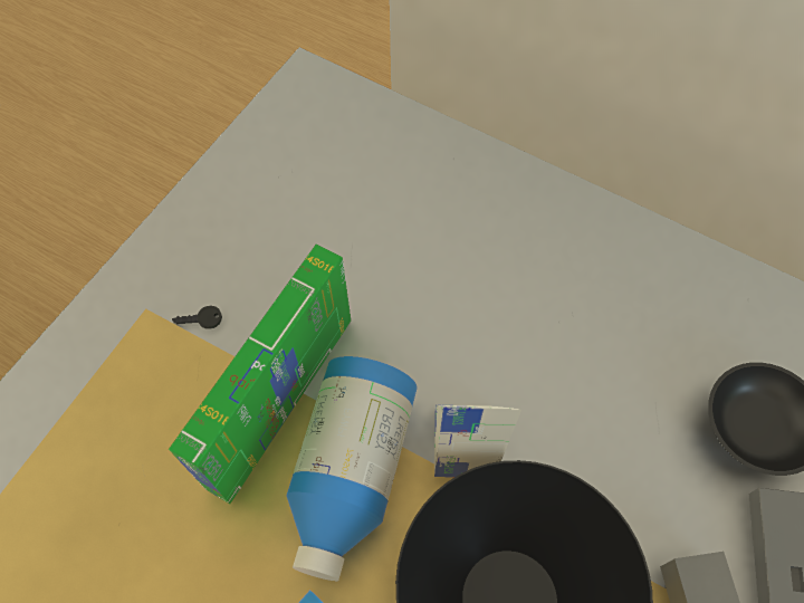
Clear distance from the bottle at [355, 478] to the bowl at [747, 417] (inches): 8.0 inches
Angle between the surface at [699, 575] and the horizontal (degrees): 0 degrees
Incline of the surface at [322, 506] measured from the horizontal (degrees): 37 degrees
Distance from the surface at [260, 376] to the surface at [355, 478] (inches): 3.4 inches
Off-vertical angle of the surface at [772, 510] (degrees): 90 degrees
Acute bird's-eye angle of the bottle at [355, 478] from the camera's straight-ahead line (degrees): 15 degrees
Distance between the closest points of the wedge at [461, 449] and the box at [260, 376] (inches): 3.5 inches
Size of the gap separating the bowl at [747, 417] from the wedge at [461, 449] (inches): 5.8 inches
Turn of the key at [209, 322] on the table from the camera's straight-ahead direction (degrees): 76 degrees
